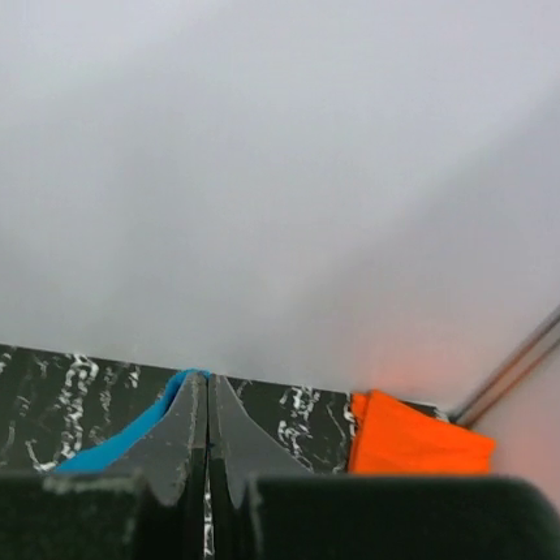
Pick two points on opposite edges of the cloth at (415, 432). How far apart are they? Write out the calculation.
True span ~ 19.7 cm
Opposite edges: (356, 432), (480, 434)
Span in the image = sqrt((480 - 356)**2 + (434 - 432)**2) = 124 px
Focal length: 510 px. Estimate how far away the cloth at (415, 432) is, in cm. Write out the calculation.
Depth = focal length * true span / span in the image = 510 * 19.7 / 124 = 81.0 cm
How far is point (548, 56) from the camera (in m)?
0.447
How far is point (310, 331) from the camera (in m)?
0.738
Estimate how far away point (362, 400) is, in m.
0.833
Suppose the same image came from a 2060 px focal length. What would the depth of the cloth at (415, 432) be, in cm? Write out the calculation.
Depth = focal length * true span / span in the image = 2060 * 19.7 / 124 = 327.3 cm
